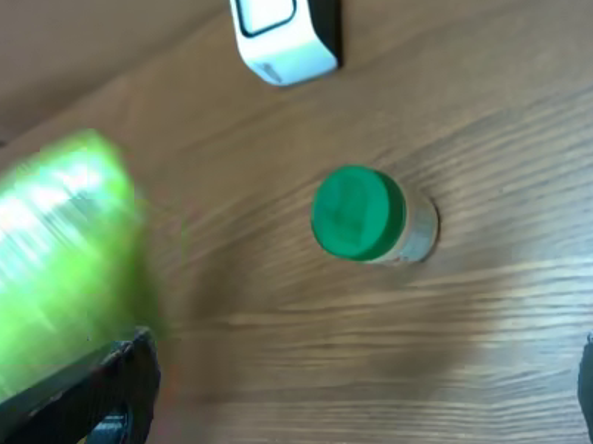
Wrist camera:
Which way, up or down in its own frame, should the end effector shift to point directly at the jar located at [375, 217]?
Down.
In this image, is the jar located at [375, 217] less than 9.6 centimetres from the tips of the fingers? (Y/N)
N.
